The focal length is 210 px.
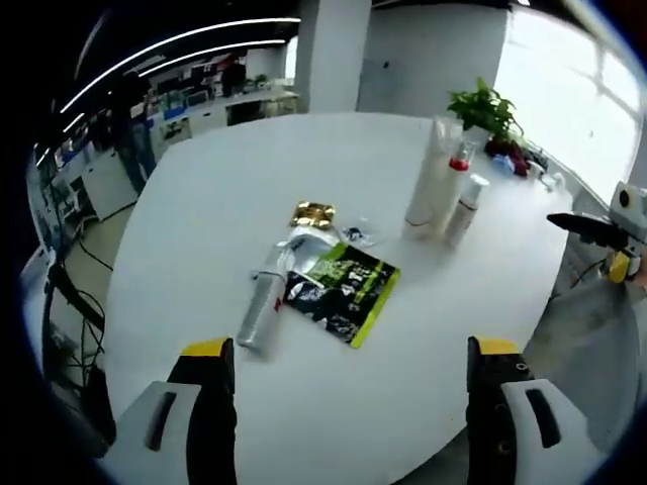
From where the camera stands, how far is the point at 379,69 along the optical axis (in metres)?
2.294

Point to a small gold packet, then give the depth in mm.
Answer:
[312,214], 336 mm

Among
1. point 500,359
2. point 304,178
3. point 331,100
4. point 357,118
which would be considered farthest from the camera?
point 331,100

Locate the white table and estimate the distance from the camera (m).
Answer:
(203, 202), 0.345 m

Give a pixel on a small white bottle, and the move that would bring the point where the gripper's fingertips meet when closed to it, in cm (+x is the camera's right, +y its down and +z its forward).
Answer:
[465, 207], offset (16.7, -10.6, 12.9)

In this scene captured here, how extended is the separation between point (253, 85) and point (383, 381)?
12.740 ft

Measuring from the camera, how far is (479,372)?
66mm

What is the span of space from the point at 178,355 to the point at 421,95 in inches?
120.81

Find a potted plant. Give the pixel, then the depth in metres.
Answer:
(485, 105), 0.655 metres

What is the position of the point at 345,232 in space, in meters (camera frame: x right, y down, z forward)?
(0.002, -0.023, 0.314)

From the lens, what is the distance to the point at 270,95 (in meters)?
1.893

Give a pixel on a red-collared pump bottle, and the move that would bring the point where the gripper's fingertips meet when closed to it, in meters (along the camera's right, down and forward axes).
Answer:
(457, 182), offset (0.163, -0.144, 0.137)

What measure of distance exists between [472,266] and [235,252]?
353 millimetres

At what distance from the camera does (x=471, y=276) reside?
277 millimetres

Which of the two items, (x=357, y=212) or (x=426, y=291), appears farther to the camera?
(x=357, y=212)

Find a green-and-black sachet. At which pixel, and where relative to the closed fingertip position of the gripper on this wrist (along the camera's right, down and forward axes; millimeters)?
[339, 293], offset (-3, 0, 115)

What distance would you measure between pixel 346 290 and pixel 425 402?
0.503 ft

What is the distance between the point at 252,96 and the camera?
190.4 centimetres

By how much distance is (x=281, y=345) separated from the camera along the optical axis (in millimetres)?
193

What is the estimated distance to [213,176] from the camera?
41.8 cm

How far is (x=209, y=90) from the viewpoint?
2360 mm

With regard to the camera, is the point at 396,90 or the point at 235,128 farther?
the point at 396,90

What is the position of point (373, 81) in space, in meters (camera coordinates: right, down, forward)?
(0.446, -2.533, 2.488)
